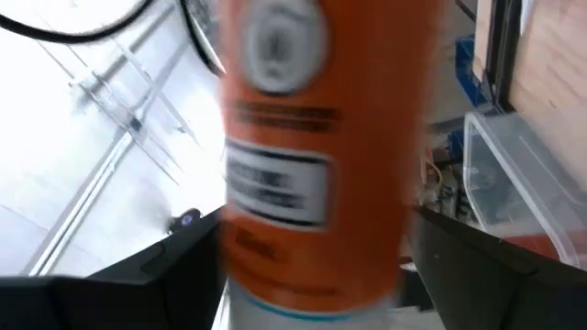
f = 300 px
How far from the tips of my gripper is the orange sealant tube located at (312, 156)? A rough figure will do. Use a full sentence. From the fingertips, the distance to the orange sealant tube located at (312, 156) comes to 5 centimetres.
